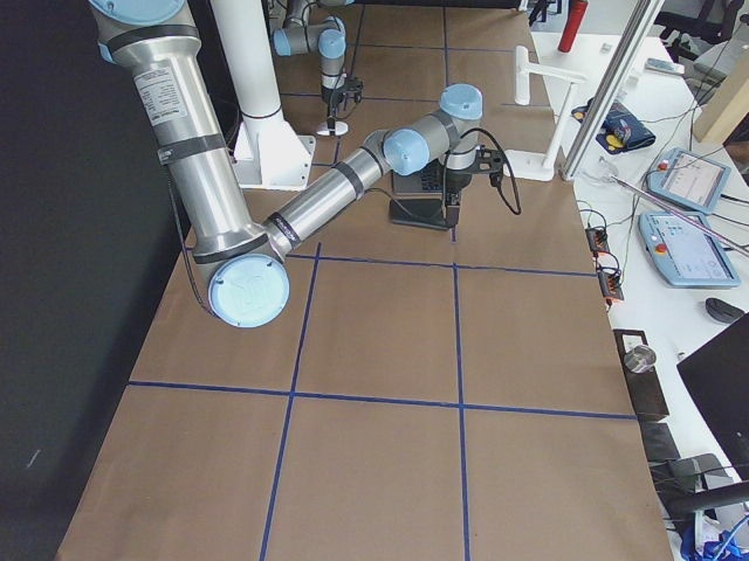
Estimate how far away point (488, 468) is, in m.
0.932
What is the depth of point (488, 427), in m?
0.979
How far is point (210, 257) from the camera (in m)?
0.624
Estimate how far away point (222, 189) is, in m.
0.617
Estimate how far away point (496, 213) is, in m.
1.354
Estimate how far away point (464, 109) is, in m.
0.753
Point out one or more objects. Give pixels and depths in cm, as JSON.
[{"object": "metal reacher grabber stick", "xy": [605, 171], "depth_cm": 161.8}, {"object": "black mouse on desk", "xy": [722, 311], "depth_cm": 124.9}, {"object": "red cylinder bottle", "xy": [575, 19], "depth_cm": 200.9}, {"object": "blue space pattern pouch", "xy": [620, 131], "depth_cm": 171.5}, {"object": "small metal cup", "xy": [640, 358], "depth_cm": 108.2}, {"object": "aluminium frame post", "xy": [640, 19], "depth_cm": 102.1}]
